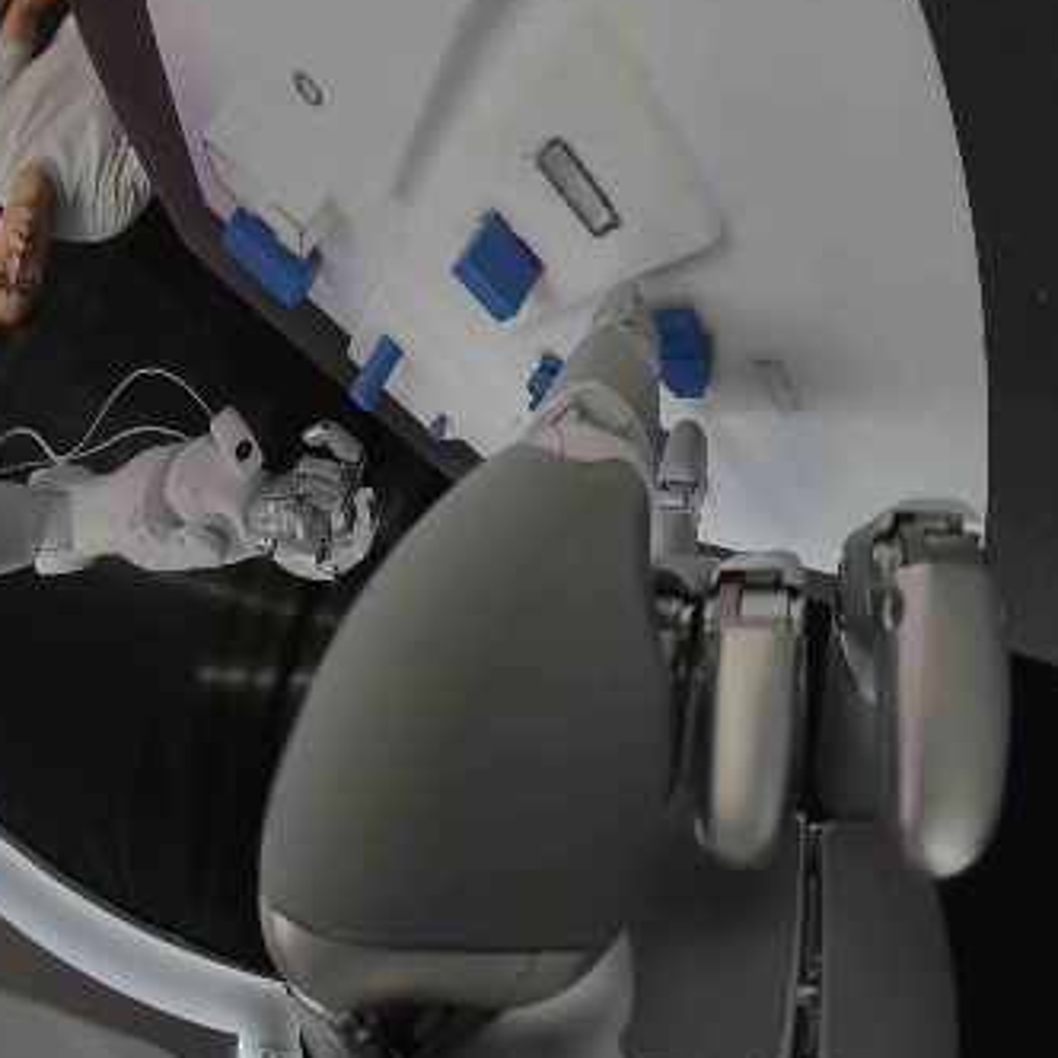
Operator: Work out how far the blue block @ (495, 266) is from the camera's viewpoint. Answer in centimeters. Digits only.
Robot: 12.3
Operator: Do you know how wide the blue block @ (495, 266) is? Answer in centimeters. Digits only.
Robot: 2.2
